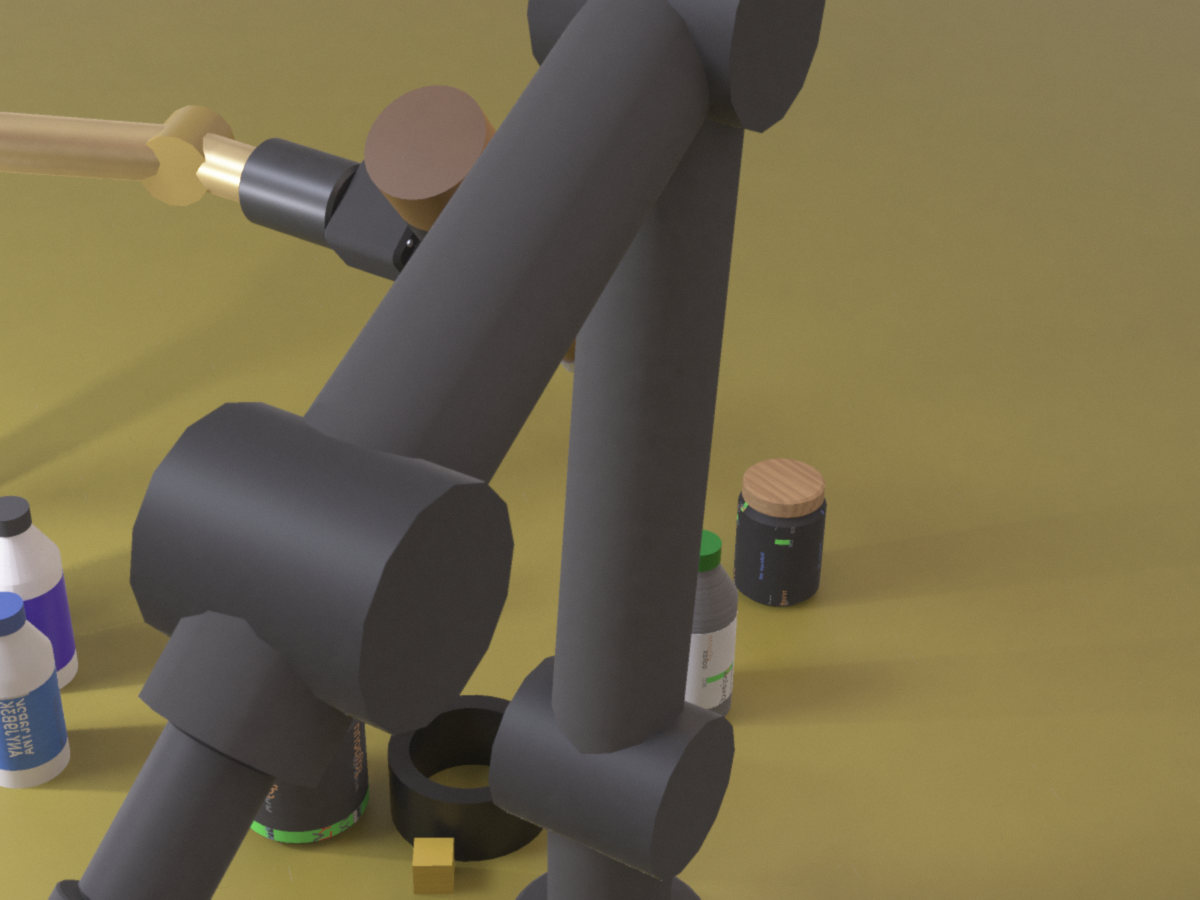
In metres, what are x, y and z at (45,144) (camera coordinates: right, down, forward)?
(-0.375, -0.207, 1.314)

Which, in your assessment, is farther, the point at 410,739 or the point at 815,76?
the point at 815,76

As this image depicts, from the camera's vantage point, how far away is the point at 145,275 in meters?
1.853

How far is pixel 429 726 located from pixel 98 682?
25.7cm

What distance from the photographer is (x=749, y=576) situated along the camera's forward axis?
141.1cm

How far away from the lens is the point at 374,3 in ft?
8.221

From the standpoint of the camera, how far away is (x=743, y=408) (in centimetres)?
166.0

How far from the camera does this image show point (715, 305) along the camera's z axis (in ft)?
2.937

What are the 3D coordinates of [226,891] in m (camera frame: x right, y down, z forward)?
(-0.225, 0.267, 1.172)

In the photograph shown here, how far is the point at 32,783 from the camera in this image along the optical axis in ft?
4.090

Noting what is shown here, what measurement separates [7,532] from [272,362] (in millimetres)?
477

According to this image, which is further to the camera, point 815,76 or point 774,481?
point 815,76

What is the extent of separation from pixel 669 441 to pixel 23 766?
1.819 feet

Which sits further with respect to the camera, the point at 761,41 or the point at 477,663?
the point at 761,41

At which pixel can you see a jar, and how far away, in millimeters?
[780,532], 1379 millimeters

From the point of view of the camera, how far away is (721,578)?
49.75 inches

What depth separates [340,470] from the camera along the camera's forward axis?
0.654m

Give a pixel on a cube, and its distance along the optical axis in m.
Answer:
[433, 866], 1.160 m

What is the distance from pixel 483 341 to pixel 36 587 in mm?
677
